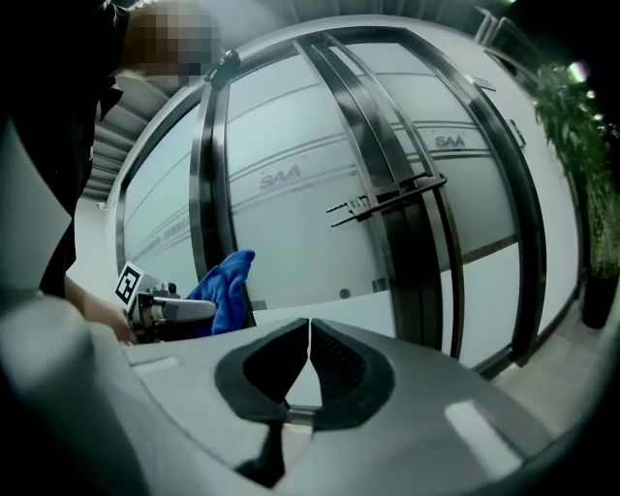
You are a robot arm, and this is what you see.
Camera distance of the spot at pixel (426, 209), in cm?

45.7 cm

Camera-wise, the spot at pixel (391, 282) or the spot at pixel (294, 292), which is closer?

the spot at pixel (391, 282)

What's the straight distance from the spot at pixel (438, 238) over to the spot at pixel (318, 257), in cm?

47.4 cm

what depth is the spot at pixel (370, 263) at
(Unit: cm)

51.5 cm

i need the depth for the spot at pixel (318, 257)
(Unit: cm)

55.4 cm

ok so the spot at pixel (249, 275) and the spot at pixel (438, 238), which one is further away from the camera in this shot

the spot at pixel (249, 275)

